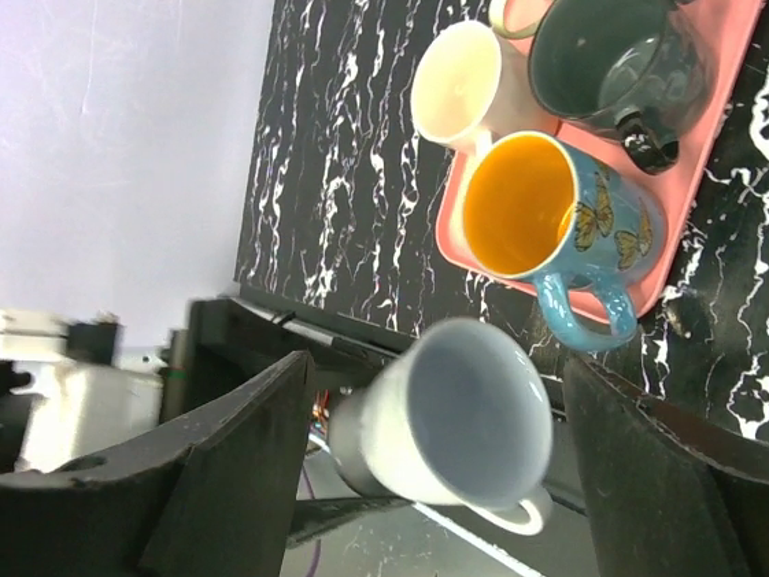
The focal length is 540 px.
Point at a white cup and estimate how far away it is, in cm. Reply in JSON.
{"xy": [455, 417], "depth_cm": 24.3}
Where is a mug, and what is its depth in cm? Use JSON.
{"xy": [553, 218], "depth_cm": 39.2}
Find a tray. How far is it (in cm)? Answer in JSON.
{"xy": [723, 15], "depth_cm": 34.2}
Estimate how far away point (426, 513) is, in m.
0.493
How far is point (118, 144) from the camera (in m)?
0.724
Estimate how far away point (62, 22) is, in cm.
66.2
